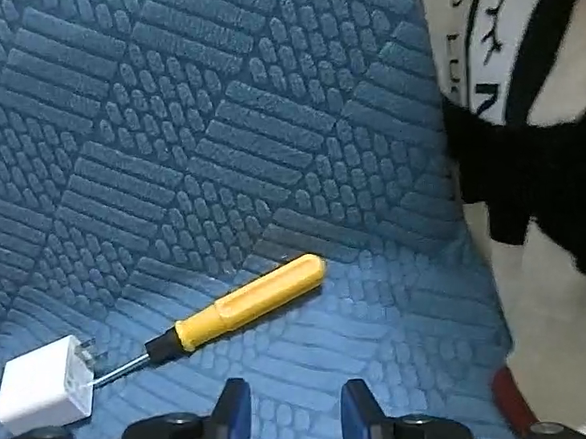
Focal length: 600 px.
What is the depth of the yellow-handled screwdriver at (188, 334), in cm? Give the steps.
True size ≈ 15.8 cm
Endpoints: (92, 385), (324, 263)
Size in the image = √((324 - 92)² + (385 - 263)²) = 262 px
Depth = focal length × true size / size in the image = 600 × 15.8 / 262 = 36.2 cm
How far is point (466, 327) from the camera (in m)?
0.301
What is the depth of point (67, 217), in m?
0.347
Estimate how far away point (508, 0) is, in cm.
25.6
